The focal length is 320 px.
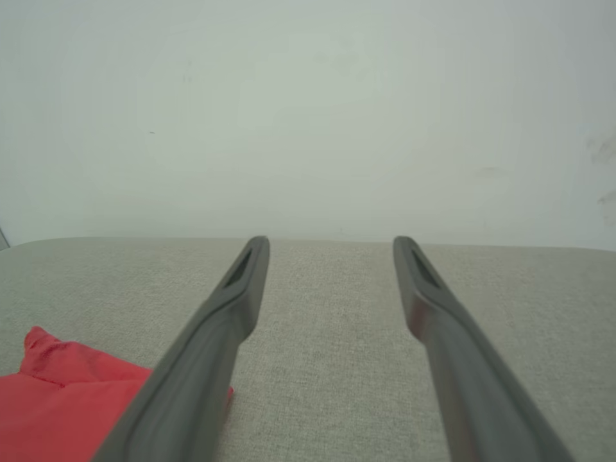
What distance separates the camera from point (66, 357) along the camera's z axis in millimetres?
265

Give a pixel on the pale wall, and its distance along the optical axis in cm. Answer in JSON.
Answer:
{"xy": [330, 96], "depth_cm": 54.1}

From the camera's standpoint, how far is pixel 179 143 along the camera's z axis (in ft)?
2.131

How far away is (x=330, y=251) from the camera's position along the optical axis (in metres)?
0.451

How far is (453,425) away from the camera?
6.2 cm

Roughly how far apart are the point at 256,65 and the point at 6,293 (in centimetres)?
50.1

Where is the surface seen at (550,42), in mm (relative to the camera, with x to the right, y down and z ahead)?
(362, -283, 430)

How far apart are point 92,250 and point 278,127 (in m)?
0.379

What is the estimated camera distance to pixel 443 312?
75mm

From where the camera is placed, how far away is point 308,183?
61.7 cm

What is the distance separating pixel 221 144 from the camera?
62.7 cm

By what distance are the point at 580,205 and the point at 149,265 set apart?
0.708 m

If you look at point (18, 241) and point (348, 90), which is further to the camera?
point (18, 241)

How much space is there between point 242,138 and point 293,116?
0.112 metres

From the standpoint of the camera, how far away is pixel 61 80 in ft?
2.155

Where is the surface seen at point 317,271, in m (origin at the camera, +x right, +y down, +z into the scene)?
(0.012, 0.051, 0.396)

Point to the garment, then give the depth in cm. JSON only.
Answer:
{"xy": [34, 405], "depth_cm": 24.6}

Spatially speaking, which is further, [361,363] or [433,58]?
[433,58]

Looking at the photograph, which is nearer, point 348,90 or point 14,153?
point 348,90
